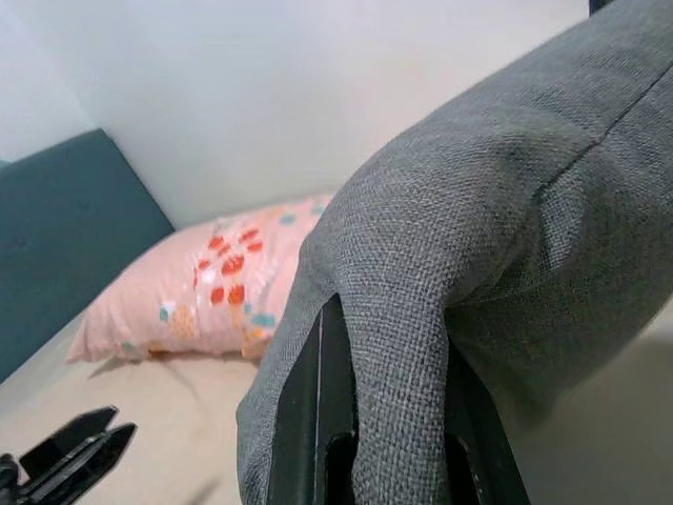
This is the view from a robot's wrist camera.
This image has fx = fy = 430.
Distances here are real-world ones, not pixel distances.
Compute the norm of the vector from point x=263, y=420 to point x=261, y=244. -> 20.1 inches.
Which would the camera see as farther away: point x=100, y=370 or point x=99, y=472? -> Point x=100, y=370.
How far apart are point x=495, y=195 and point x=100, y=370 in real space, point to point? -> 36.5 inches.
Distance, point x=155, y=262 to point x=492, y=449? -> 31.3 inches.
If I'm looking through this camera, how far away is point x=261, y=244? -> 24.5 inches.
